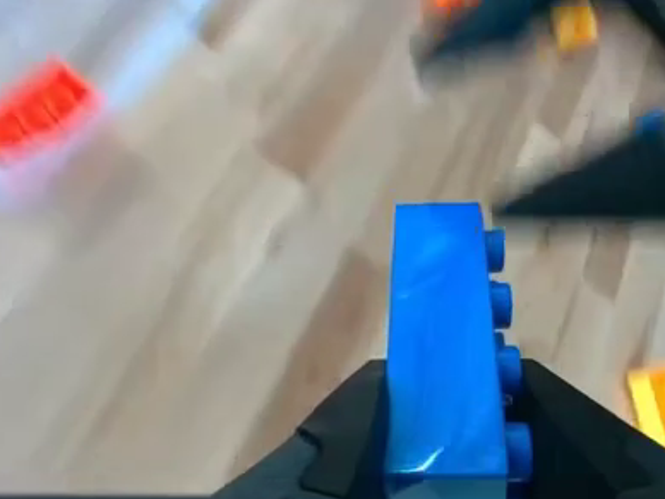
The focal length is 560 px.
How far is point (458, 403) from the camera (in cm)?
9.0
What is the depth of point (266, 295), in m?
0.32
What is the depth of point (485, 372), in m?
0.09
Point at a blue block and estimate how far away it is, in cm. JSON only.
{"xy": [439, 479], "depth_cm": 8.3}
